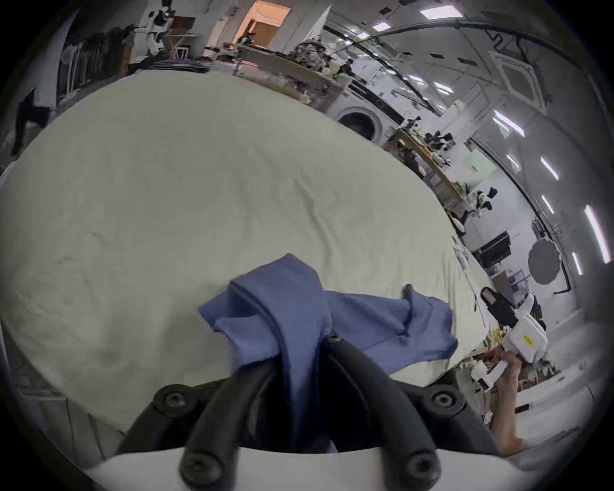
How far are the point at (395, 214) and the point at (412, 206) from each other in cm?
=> approx. 24.0 cm
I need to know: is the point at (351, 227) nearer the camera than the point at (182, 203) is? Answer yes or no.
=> no
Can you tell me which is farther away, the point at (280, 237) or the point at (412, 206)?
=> the point at (412, 206)
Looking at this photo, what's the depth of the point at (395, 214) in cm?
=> approx. 53.7 cm
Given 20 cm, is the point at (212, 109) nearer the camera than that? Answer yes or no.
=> no
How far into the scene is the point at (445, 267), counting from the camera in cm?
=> approx. 58.8 cm
